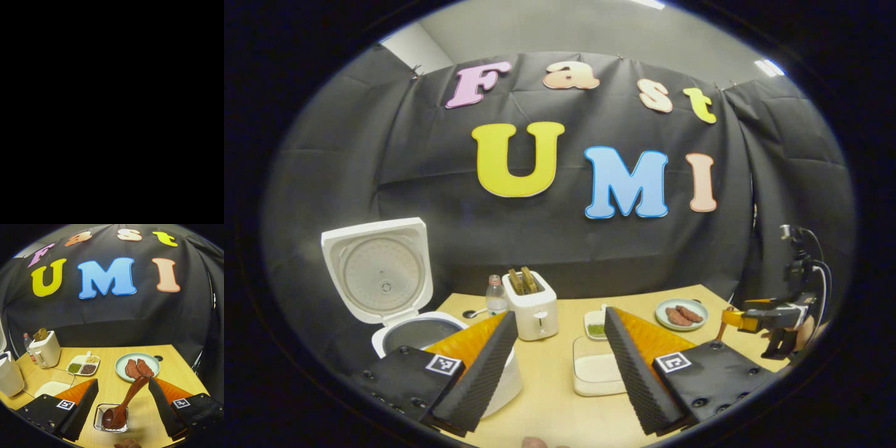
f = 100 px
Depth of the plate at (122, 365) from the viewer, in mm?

Approximately 449 millimetres.

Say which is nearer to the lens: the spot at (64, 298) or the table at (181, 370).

The table at (181, 370).

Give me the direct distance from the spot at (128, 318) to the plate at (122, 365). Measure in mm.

Approximately 309 millimetres.

